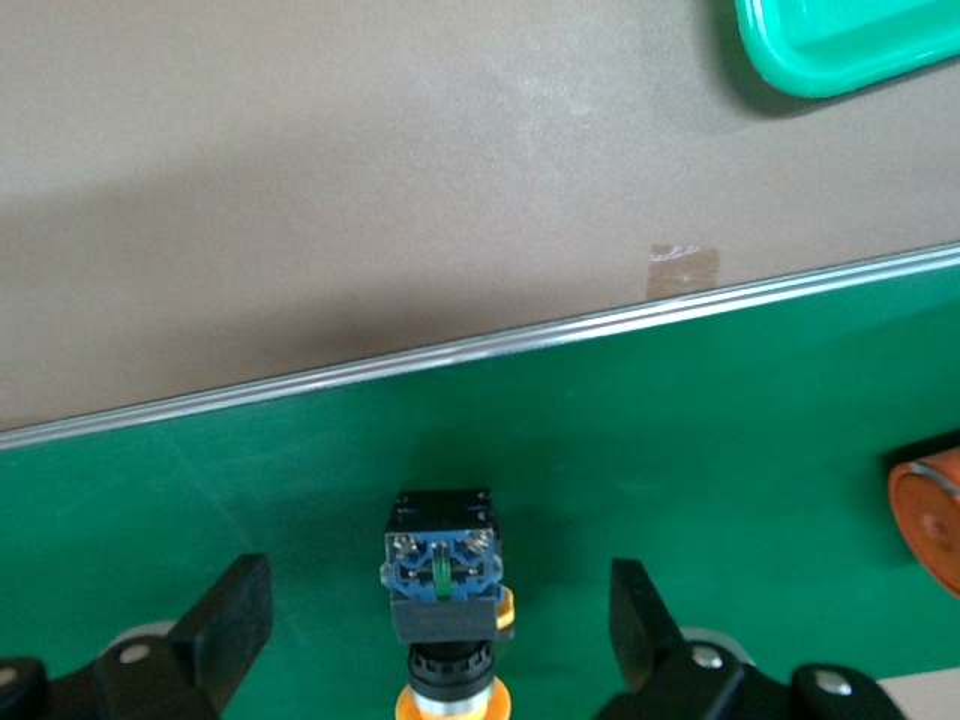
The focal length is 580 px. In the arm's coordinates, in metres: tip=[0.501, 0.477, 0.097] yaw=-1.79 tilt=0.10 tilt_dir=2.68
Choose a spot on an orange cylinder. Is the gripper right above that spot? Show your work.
Orange cylinder: at (924, 486)
Going straight down, the gripper lands at: (445, 573)
Offset right in the image ≈ 0.144 m
Offset up in the image ≈ 0.018 m
Image right, in the arm's axes = (cos(yaw), sin(yaw)) = (cos(-1.79), sin(-1.79)) = (-0.217, -0.976)
Image up, in the arm's axes = (-sin(yaw), cos(yaw)) = (0.976, -0.217)
Move = offset right × image right + offset up × image up = 0.144 × (-0.217, -0.976) + 0.018 × (0.976, -0.217) = (-0.014, -0.144) m
Goal = tip + move = (0.501, 0.477) + (-0.014, -0.144) = (0.487, 0.333) m
Length of the move = √((-0.014)² + (-0.144)²) = 0.145 m
Lined up (within 0.02 m)? 0.145 ≥ 0.02, so no
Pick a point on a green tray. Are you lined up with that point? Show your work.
Green tray: at (815, 48)
Going straight down, the gripper lands at: (445, 573)
Offset right in the image ≈ 0.134 m
Offset up in the image ≈ 0.160 m
Image right, in the arm's axes = (cos(yaw), sin(yaw)) = (cos(-1.79), sin(-1.79)) = (-0.217, -0.976)
Image up, in the arm's axes = (-sin(yaw), cos(yaw)) = (0.976, -0.217)
Move = offset right × image right + offset up × image up = 0.134 × (-0.217, -0.976) + 0.160 × (0.976, -0.217) = (0.127, -0.166) m
Goal = tip + move = (0.501, 0.477) + (0.127, -0.166) = (0.628, 0.311) m
Length of the move = √(0.127² + (-0.166)²) = 0.209 m
Lined up (within 0.02 m)? 0.209 ≥ 0.02, so no
